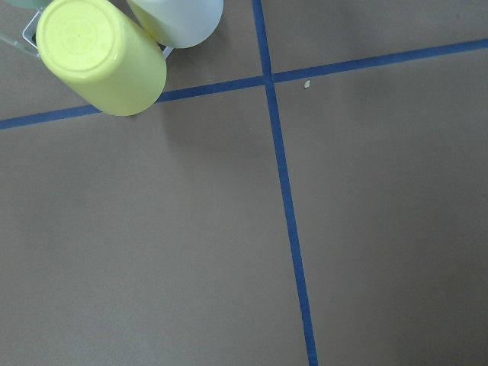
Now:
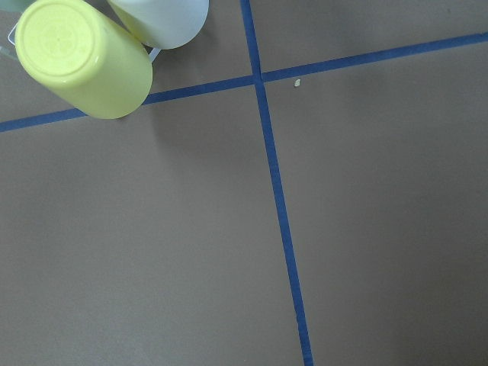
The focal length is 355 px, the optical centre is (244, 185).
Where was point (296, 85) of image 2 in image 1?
[306, 86]
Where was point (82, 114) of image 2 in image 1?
[95, 111]
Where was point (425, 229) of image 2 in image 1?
[431, 231]
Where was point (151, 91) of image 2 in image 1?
[164, 90]
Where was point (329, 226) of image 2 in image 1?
[335, 226]
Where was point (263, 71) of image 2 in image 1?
[273, 72]
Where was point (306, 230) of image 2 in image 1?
[313, 230]
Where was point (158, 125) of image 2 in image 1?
[168, 123]
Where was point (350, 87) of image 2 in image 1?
[359, 89]
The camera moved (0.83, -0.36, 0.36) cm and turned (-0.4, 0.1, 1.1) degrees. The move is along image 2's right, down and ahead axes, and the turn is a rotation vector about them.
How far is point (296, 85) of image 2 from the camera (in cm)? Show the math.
Same point in image 1: (306, 86)
Lens distortion: small
With the camera's turn undone = (306, 86) rotated by (0.4, -0.1, -1.1) degrees = (304, 82)
Shift in x = 304 - 296 = 8 px, too small to triangulate
Estimated depth ≈ 36.7 cm
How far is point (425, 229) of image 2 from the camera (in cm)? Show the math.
Same point in image 1: (431, 231)
Lens distortion: small
With the camera's turn undone = (431, 231) rotated by (0.4, -0.1, -1.1) degrees = (431, 225)
Shift in x = 431 - 425 = 6 px, too small to triangulate
Estimated depth ≈ 37.3 cm
